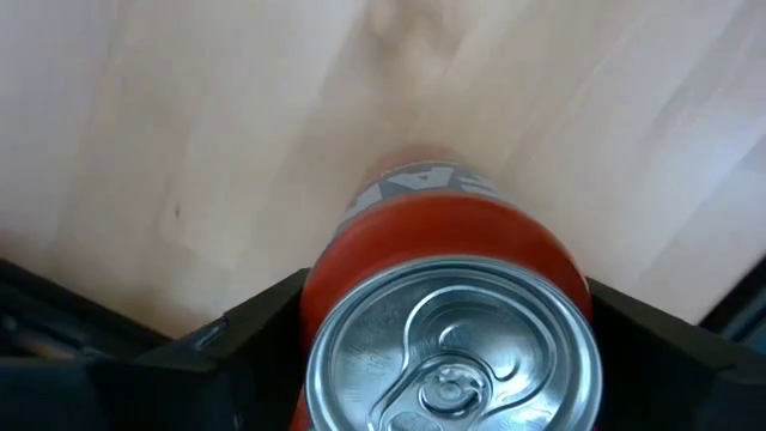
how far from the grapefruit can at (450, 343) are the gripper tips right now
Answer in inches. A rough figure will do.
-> 1 inch.
